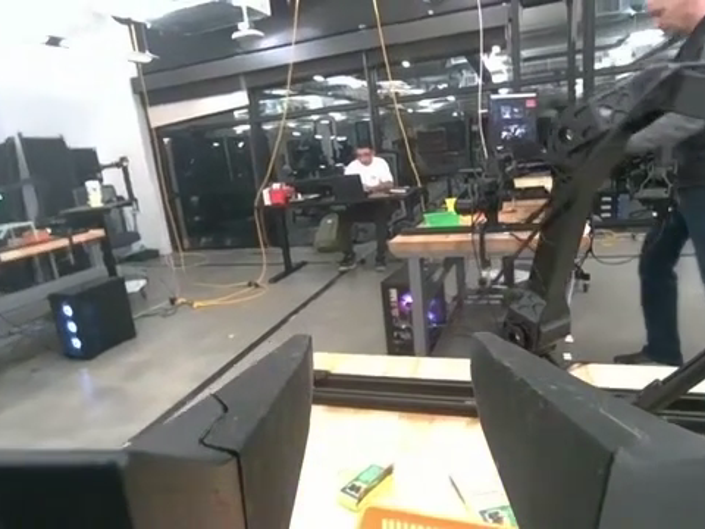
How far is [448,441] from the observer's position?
0.64m

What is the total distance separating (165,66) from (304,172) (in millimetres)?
1956

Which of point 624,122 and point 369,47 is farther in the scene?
point 369,47

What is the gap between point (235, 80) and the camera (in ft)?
16.62

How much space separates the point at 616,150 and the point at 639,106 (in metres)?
0.06

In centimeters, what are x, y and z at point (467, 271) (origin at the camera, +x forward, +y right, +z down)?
(334.8, 81.2, 4.7)

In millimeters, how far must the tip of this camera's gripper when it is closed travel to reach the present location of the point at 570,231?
520

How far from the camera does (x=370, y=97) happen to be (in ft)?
15.62

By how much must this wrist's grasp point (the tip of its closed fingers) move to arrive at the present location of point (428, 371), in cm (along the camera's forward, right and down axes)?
(73.4, 12.4, 16.9)

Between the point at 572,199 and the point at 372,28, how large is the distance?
4.62m

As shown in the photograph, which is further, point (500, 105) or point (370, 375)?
point (500, 105)

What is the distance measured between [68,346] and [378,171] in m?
2.97

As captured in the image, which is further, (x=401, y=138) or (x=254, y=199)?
(x=254, y=199)

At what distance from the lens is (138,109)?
209.82 inches

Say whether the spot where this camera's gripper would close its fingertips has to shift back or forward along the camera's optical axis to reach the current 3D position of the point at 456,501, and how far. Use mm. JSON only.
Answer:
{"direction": "forward", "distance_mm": 424}

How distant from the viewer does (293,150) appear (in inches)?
200.23

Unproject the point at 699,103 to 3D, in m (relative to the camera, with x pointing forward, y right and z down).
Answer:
(0.415, 0.307, -0.142)

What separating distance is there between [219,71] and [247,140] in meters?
0.77

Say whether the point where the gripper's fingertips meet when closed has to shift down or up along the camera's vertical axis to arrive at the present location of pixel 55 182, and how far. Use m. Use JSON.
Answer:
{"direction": "up", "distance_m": 0.708}

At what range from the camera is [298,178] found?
5120mm

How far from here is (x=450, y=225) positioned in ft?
6.64

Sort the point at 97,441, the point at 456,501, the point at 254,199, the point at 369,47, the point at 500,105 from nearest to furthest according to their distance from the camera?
the point at 456,501 < the point at 97,441 < the point at 500,105 < the point at 369,47 < the point at 254,199

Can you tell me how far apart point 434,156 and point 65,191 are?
3303 millimetres

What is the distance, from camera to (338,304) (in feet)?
12.96

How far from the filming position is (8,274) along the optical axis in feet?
11.50

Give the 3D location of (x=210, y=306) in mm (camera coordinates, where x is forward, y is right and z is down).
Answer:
(4415, -1315, 389)

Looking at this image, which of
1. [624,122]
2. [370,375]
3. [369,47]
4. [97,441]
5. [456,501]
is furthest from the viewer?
[369,47]
